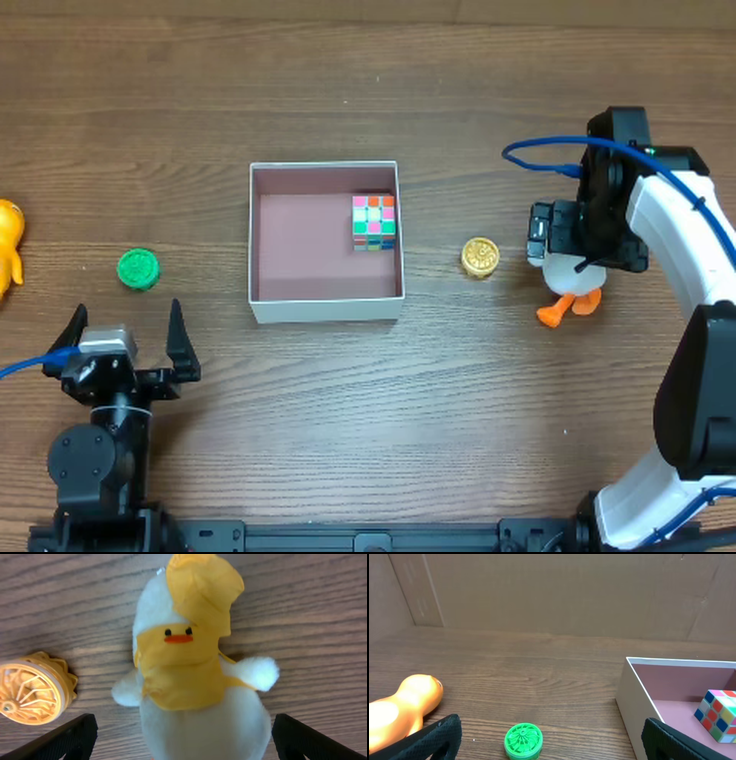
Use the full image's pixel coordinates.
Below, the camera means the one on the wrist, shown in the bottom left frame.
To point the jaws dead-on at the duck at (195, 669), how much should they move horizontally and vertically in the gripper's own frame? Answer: Right by 0.6 centimetres and up by 3.0 centimetres
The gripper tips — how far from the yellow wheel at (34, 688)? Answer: ~10.6 centimetres
